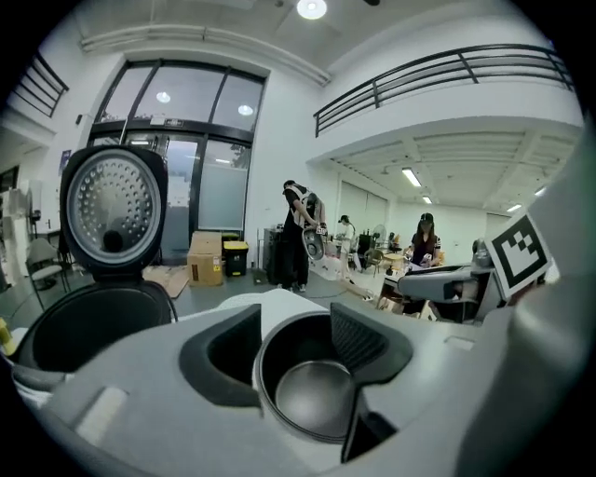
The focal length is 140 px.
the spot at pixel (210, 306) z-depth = 54.0 inches
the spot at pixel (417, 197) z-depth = 178.6 inches
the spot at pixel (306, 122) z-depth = 106.0 inches
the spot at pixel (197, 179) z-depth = 83.2 inches
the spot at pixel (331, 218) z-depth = 140.1 inches
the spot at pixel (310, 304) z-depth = 21.0 inches
